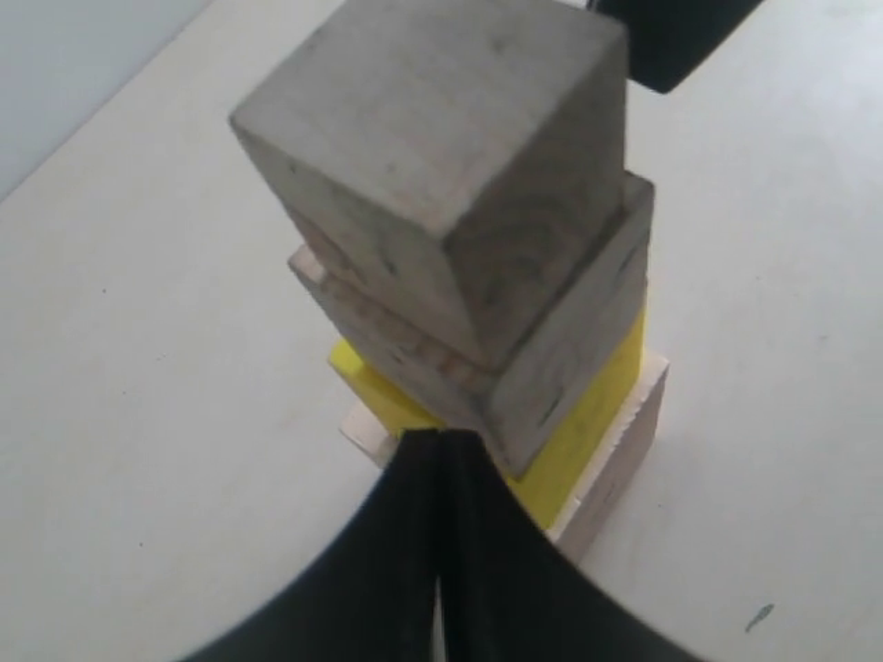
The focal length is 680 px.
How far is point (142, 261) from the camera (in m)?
0.393
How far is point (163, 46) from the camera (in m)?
0.490
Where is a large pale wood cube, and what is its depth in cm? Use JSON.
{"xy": [436, 141], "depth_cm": 8.2}
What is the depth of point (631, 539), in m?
0.267
